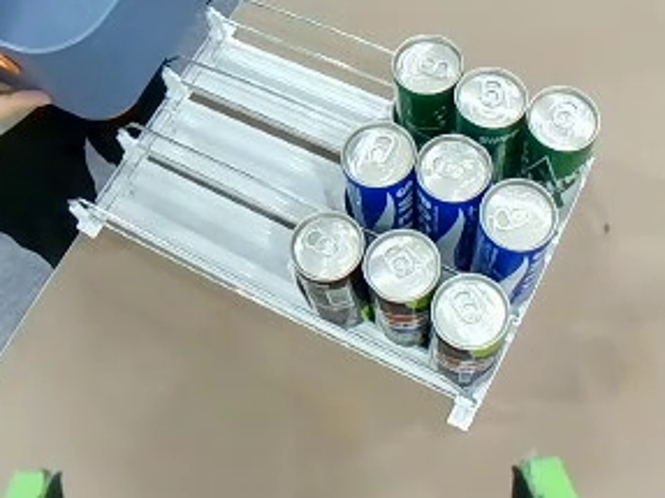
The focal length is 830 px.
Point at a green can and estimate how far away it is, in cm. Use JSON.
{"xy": [490, 98], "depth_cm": 56.8}
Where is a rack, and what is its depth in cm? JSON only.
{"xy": [232, 163], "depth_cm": 73.2}
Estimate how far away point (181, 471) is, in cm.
63.7
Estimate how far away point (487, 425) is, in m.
0.617
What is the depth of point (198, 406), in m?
0.656
